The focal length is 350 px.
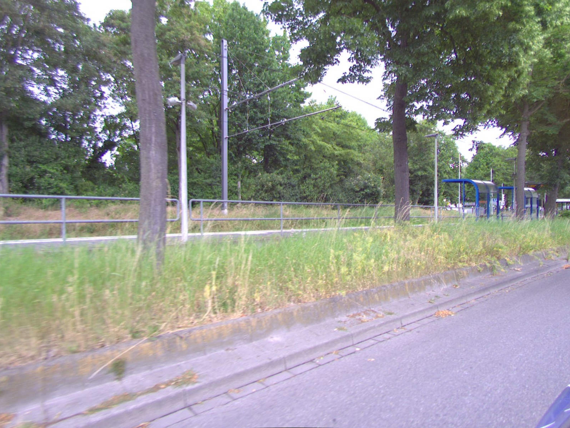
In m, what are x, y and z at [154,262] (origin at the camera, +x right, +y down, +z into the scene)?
(-1.62, 0.58, 4.47)

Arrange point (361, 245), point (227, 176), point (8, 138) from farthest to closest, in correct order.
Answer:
1. point (227, 176)
2. point (8, 138)
3. point (361, 245)

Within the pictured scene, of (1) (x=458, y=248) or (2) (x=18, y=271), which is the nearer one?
(2) (x=18, y=271)

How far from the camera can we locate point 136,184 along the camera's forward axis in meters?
21.7

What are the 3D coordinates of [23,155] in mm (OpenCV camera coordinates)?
(-11857, -2552, 16408)

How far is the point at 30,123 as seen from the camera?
16064mm

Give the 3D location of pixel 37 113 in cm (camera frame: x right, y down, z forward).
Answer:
(-1107, -435, 1618)

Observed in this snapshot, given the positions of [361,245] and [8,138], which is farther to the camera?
[8,138]

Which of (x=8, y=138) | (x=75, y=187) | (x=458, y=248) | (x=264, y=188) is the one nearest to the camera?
(x=458, y=248)

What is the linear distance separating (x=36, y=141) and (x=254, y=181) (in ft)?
41.4

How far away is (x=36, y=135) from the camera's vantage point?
16860 mm

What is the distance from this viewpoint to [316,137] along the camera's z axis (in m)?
26.5

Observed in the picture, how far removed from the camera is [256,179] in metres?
25.2

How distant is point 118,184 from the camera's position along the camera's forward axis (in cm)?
2415

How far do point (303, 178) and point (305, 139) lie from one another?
4617 millimetres

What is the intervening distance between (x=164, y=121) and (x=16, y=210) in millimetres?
14686

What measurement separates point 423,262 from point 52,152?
58.9 feet

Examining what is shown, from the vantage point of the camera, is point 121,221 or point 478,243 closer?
point 478,243

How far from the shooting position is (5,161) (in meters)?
16.0

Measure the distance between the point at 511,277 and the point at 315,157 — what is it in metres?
21.5

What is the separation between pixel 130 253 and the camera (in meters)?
3.82

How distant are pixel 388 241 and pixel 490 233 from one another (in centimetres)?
346

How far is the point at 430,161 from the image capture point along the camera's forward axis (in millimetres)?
37261
